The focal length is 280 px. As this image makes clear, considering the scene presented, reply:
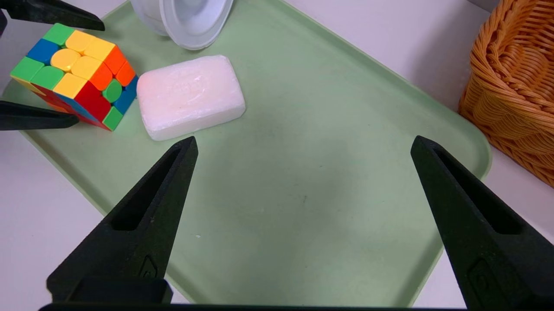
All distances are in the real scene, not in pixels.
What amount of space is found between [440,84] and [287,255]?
23.3 cm

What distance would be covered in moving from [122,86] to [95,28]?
0.064 m

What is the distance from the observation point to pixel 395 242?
23.0 centimetres

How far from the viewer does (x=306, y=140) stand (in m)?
0.258

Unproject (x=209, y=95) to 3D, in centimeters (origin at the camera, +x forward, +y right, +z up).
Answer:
(23.8, -5.9, 5.2)

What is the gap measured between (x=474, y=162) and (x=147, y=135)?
0.300 metres

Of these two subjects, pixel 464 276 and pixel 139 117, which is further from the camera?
pixel 139 117

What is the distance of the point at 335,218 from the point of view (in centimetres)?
23.4

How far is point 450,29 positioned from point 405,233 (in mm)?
244

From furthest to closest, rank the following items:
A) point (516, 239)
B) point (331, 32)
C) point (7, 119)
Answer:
point (331, 32) → point (7, 119) → point (516, 239)

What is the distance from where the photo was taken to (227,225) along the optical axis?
0.228 meters

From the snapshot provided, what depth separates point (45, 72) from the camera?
0.205 m

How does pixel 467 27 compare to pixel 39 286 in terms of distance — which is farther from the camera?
pixel 467 27

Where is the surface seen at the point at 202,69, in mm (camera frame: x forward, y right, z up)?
(246, -68, 77)

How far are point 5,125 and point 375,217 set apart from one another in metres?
0.283

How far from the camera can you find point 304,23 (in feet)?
0.996

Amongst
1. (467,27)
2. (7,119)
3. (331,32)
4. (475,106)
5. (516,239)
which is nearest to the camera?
(516,239)

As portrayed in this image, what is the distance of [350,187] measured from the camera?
24.4 cm

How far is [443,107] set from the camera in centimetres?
26.7

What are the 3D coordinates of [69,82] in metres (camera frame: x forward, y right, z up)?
(0.204, -0.153, 0.055)

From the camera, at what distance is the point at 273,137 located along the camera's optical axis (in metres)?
0.258

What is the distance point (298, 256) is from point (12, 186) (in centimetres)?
24.4

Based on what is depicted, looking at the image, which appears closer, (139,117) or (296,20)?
(139,117)
